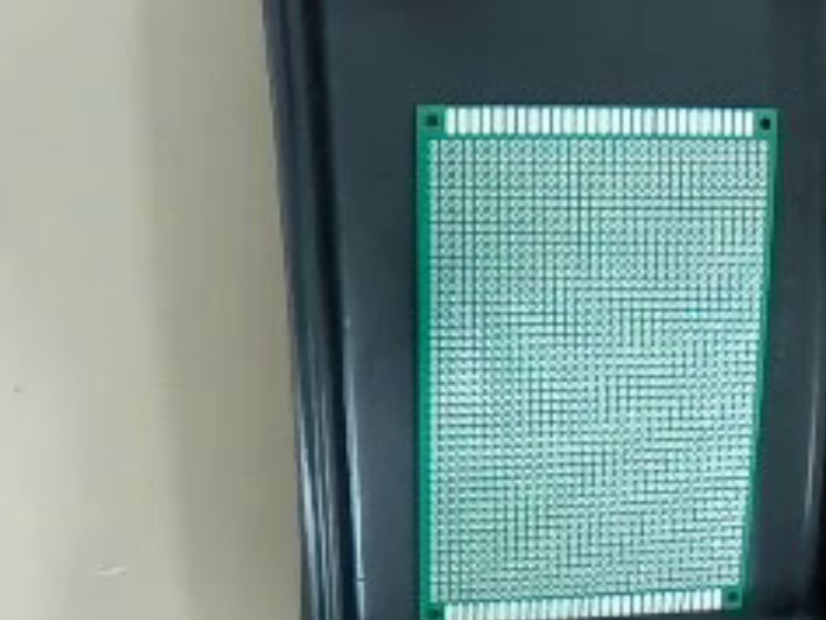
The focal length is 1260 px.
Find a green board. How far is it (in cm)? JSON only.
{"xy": [596, 239], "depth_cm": 26.5}
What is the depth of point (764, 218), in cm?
26.4
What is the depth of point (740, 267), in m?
0.268
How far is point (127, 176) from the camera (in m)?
0.256
